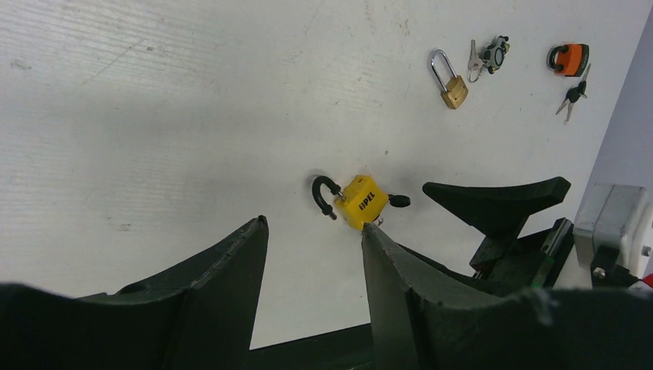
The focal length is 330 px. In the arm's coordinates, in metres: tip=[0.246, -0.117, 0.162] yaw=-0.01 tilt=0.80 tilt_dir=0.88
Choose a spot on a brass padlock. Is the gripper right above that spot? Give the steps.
Brass padlock: at (454, 90)
Where the gripper would land: (218, 162)
Gap right in the image: about 0.270 m
Gap up in the image: about 0.059 m
Image right, in the arm's axes = (cos(yaw), sin(yaw)) = (cos(-0.01), sin(-0.01)) = (1.000, -0.010)
Image up, in the arm's axes = (-sin(yaw), cos(yaw)) = (0.010, 1.000)
Move = gap right * image right + gap up * image up = 0.270 * (1.000, -0.010) + 0.059 * (0.010, 1.000) = (0.271, 0.056) m
New position = tip + move = (0.246, -0.117) + (0.271, 0.056) = (0.517, -0.061) m
Length of the move = sqrt(0.271^2 + 0.056^2) = 0.277 m
Lined up (within 0.02 m)? 0.277 >= 0.02, so no
